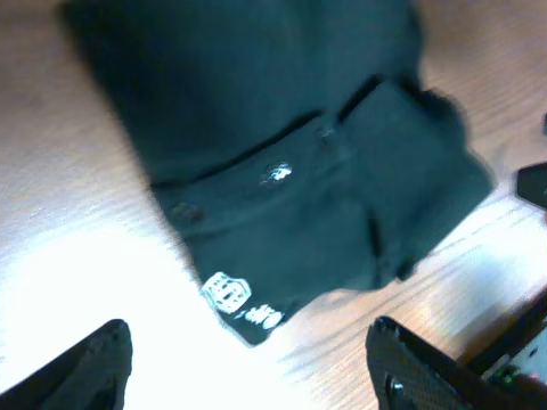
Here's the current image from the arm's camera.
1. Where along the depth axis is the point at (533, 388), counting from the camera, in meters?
0.358 m
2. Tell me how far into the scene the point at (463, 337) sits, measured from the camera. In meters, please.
0.389 m
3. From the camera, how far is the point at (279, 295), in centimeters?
22.1 cm
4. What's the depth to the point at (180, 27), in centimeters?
17.3 cm
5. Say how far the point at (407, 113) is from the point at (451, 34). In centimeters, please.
15.1 cm
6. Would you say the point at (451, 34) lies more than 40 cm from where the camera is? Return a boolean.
false
